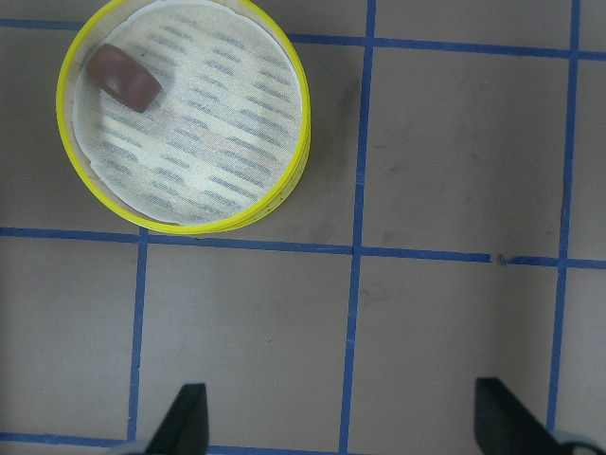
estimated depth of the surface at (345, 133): 19.6 in
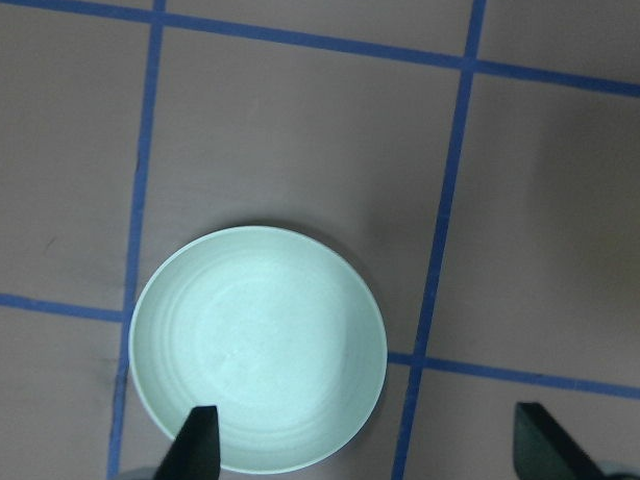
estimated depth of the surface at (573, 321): 15.3 in
